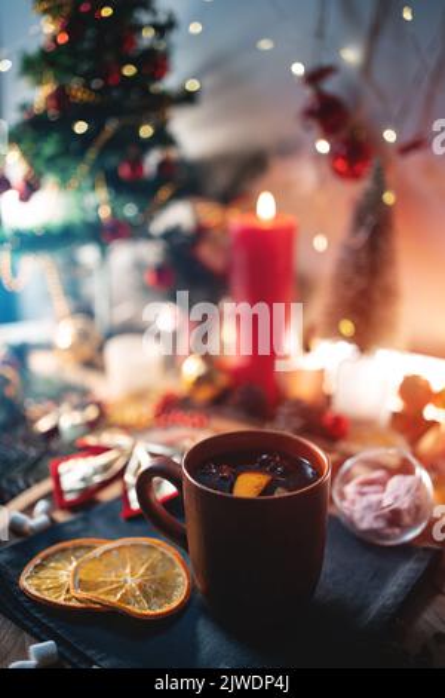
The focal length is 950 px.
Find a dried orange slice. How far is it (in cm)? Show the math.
Location: (134, 578)
Edge pixels: (71, 573), (189, 582)
Apparent span = sqrt((189 - 71)^2 + (582 - 573)^2) = 118 px
True span: about 7.8 cm
Depth = focal length * true span / apparent span = 950 * 7.8 / 118 = 62.8 cm
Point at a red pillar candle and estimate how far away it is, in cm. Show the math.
Location: (261, 284)
Edge pixels: (266, 192), (269, 403)
Apparent span = sqrt((269 - 266)^2 + (403 - 192)^2) = 211 px
True span: about 19.7 cm
Depth = focal length * true span / apparent span = 950 * 19.7 / 211 = 88.7 cm
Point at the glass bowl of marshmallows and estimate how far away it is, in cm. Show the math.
Location: (383, 496)
Edge pixels: (340, 470), (427, 522)
Apparent span = sqrt((427 - 340)^2 + (522 - 470)^2) = 101 px
True span: about 7.3 cm
Depth = focal length * true span / apparent span = 950 * 7.3 / 101 = 68.7 cm
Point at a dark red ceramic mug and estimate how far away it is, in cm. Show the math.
Location: (246, 529)
Edge pixels: (187, 453), (303, 600)
Apparent span = sqrt((303 - 187)^2 + (600 - 453)^2) = 187 px
True span: about 11.6 cm
Depth = focal length * true span / apparent span = 950 * 11.6 / 187 = 58.9 cm
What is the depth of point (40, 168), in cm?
91.0
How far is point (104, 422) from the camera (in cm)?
87.1
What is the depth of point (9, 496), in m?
0.746
